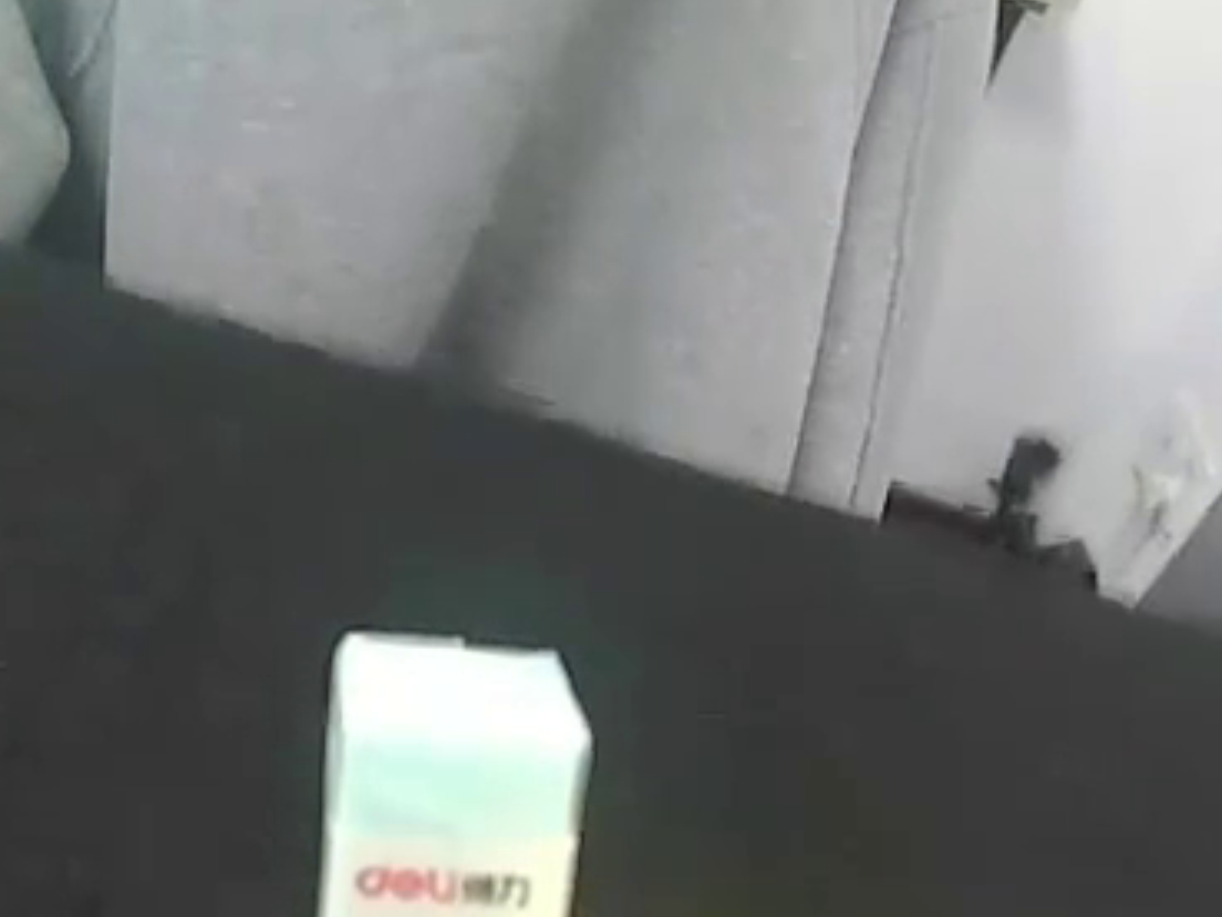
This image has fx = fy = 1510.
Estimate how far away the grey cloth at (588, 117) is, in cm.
65.4
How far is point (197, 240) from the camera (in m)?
0.636
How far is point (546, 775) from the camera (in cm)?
10.7
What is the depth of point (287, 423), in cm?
41.0
